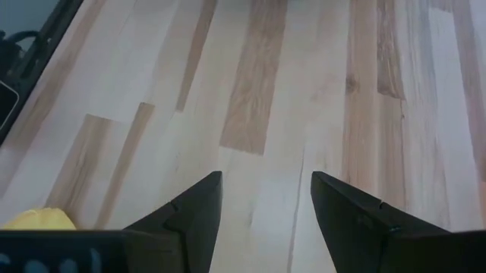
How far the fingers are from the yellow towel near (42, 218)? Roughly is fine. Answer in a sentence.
From the end effector fingertips to the yellow towel it is 20 centimetres.

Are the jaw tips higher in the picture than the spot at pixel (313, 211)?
Yes.

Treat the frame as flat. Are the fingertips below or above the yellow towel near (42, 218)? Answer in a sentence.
The fingertips appear above the yellow towel near (42, 218) in the frame.

